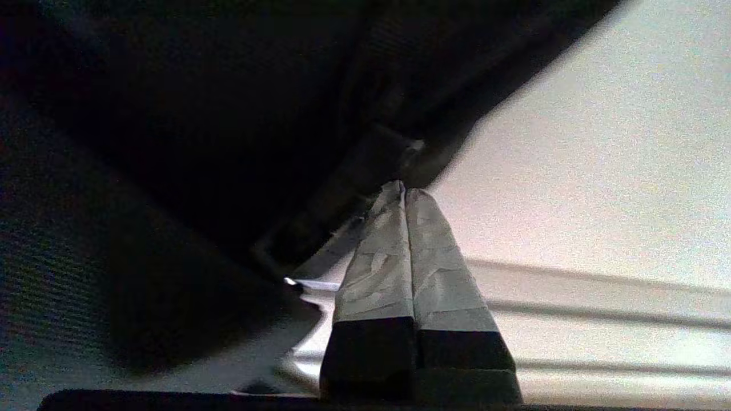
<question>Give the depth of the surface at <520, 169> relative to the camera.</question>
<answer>0.188 metres</answer>
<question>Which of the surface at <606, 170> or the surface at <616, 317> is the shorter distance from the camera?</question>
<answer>The surface at <606, 170></answer>
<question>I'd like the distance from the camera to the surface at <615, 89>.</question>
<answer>0.180 metres</answer>
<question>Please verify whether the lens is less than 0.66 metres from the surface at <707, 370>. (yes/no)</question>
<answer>Yes</answer>
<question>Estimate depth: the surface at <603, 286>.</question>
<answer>0.234 metres</answer>
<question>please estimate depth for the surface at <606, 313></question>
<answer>0.241 metres</answer>
